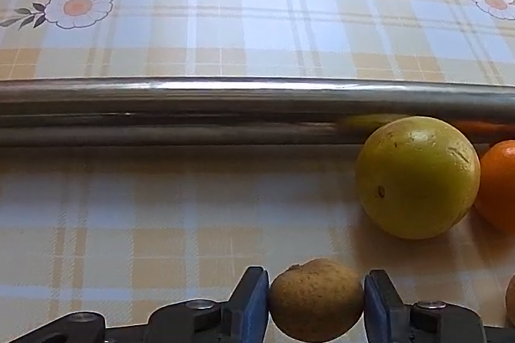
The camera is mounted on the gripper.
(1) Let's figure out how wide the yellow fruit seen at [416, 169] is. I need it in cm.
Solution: 4.7 cm
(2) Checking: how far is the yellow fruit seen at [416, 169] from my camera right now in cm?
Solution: 18.8 cm
